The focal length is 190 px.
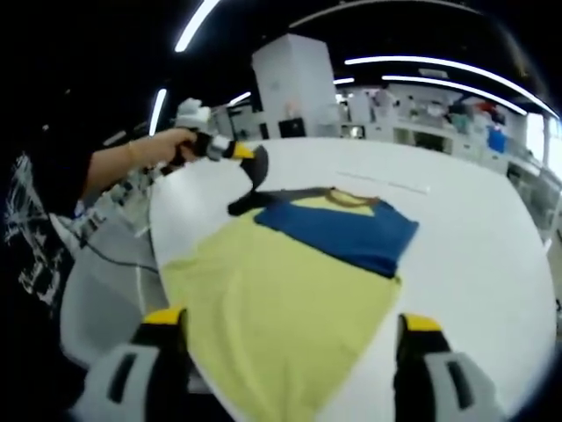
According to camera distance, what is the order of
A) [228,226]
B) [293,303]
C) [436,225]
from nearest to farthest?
[293,303] < [436,225] < [228,226]

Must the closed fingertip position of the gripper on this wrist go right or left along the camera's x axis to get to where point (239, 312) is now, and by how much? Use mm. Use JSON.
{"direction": "left", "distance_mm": 77}

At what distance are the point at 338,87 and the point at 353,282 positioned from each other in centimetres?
647.2

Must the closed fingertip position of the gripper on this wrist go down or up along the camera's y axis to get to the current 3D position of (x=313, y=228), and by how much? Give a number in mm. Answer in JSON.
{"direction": "up", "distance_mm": 54}

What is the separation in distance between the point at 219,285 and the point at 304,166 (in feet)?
1.83

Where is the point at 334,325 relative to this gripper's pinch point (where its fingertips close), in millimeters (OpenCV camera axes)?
(40, 56, 57)

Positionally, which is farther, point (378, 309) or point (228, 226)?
point (228, 226)

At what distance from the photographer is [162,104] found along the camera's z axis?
325.3 cm

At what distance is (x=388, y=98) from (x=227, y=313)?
477.3 cm

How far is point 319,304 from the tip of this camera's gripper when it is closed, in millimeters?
97

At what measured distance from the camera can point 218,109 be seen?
185.29 inches

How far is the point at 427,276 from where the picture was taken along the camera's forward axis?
20.2 centimetres

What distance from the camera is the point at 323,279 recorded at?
244 mm

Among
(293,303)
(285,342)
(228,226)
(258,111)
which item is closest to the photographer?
(285,342)

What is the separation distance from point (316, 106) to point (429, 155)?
253.0 centimetres

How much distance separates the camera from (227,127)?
16.948ft

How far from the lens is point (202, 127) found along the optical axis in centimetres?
29.7

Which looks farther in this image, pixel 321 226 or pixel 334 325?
pixel 321 226

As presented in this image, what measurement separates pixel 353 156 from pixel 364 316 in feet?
2.25

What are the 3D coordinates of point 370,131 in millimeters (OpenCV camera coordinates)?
(1079, -1276, 2033)

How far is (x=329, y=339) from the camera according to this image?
17.1cm

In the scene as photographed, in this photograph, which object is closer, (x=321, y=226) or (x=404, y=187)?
(x=321, y=226)

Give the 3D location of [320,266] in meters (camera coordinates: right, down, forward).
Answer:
(0.046, 0.058, 0.264)

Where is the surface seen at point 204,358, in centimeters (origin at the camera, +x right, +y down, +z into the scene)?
(-10.3, 15.9, 16.5)

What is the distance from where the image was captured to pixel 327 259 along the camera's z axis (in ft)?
0.90

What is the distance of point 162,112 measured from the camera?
350.4cm

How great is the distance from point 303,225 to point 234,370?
0.27 metres
